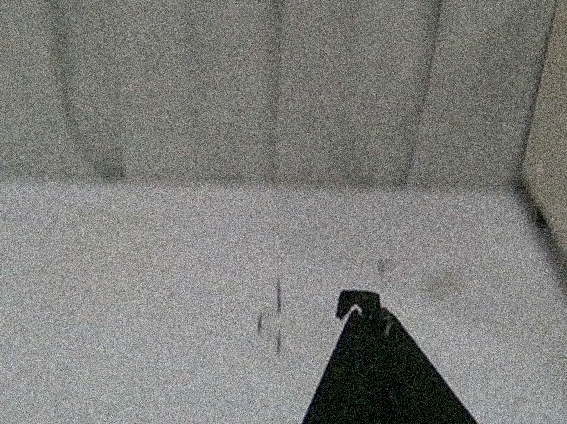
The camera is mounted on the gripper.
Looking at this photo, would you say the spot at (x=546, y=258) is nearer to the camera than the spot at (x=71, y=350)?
No.

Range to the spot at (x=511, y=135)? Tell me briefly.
About 58.0 cm from the camera.

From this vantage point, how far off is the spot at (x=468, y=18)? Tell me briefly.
Maybe 51.6 cm.

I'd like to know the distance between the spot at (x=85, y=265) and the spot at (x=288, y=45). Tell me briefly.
Estimated: 22.5 cm.

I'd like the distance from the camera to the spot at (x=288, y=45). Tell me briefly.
It's about 53.2 cm away.

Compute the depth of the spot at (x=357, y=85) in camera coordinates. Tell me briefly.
About 55.4 cm.

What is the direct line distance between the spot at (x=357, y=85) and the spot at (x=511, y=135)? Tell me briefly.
About 13.8 cm, straight-line.

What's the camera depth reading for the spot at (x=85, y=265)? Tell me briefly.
Roughly 52.8 cm from the viewpoint.

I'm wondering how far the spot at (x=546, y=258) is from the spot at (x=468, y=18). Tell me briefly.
About 19.3 cm, straight-line.

